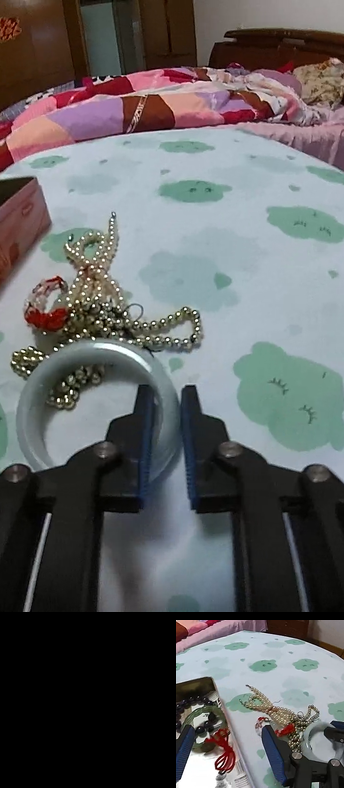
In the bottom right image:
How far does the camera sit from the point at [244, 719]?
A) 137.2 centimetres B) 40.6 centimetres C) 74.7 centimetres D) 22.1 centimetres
D) 22.1 centimetres
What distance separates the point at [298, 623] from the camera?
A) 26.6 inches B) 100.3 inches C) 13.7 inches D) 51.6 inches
D) 51.6 inches
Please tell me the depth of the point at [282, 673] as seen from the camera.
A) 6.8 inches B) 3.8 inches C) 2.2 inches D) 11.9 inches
D) 11.9 inches
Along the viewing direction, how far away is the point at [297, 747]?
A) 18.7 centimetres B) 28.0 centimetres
A) 18.7 centimetres
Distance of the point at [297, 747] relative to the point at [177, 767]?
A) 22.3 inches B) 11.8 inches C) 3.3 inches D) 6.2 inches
D) 6.2 inches
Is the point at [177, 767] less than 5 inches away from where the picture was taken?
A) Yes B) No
A) Yes
